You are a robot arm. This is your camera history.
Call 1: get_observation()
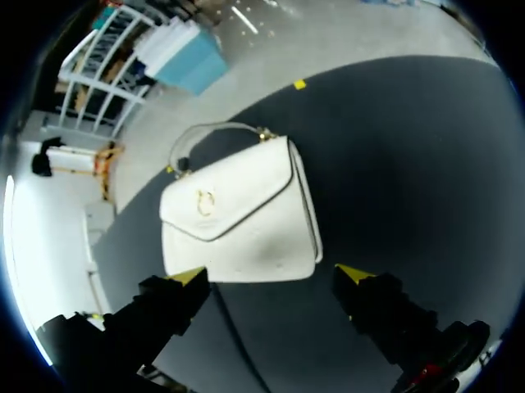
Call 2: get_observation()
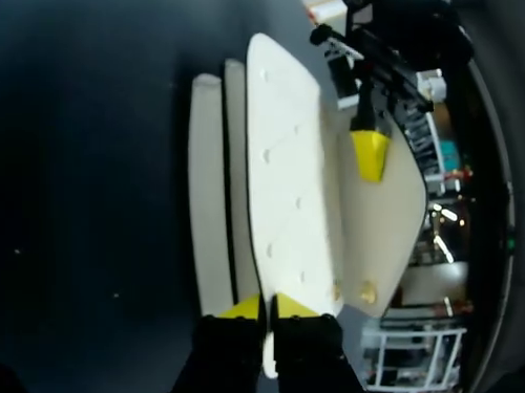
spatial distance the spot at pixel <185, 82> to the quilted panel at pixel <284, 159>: 0.092 m
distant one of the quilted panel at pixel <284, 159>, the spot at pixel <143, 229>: The quilted panel at pixel <284, 159>
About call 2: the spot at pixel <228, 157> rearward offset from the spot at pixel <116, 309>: 0.067 m
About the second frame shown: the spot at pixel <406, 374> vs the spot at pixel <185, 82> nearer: The spot at pixel <185, 82>
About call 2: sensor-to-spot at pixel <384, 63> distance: 0.136 m
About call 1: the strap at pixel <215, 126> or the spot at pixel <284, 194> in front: The spot at pixel <284, 194>
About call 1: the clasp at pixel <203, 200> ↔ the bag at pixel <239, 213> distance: 0.048 m
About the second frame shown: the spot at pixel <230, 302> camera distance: 0.132 m
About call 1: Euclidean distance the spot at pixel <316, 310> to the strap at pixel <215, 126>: 0.302 m
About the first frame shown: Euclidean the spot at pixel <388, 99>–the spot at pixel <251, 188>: 0.207 m
